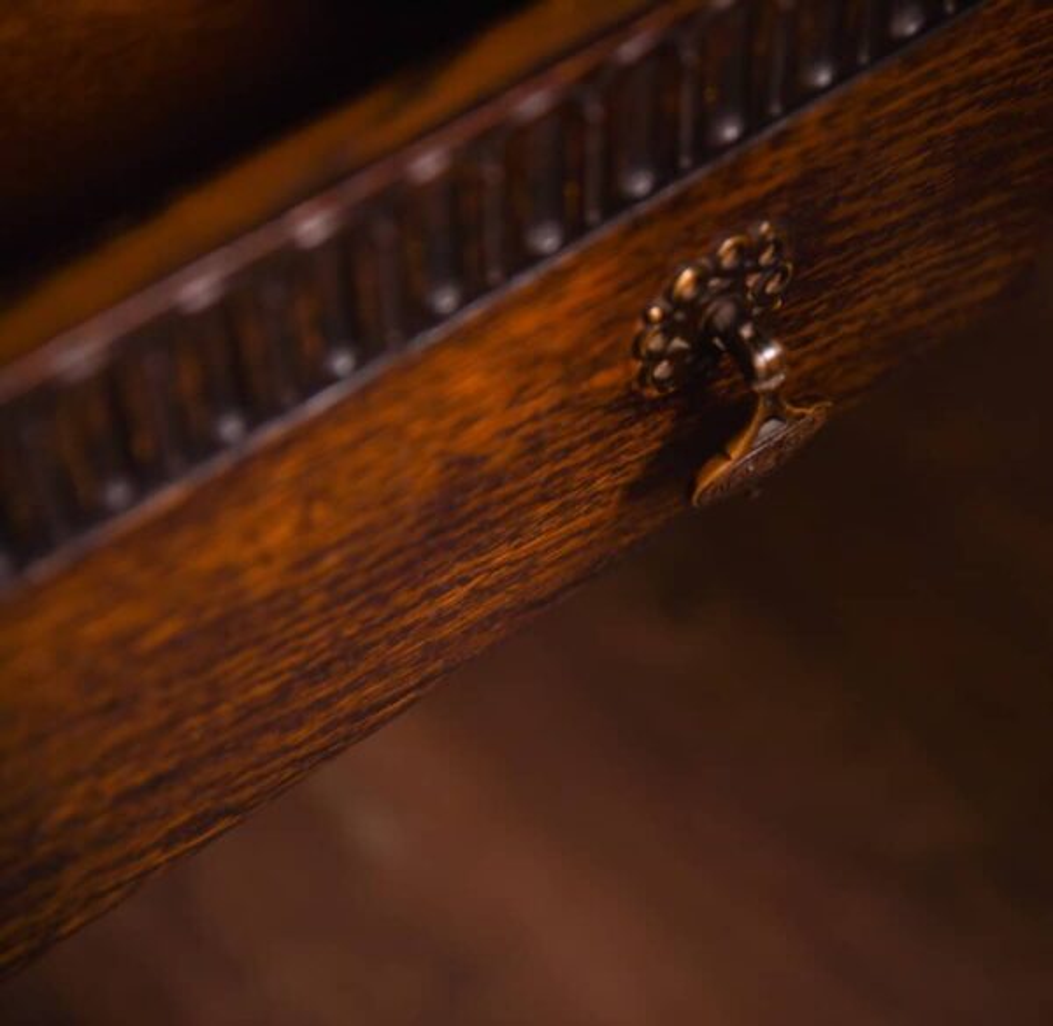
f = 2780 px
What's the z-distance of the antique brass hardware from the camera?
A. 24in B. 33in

A

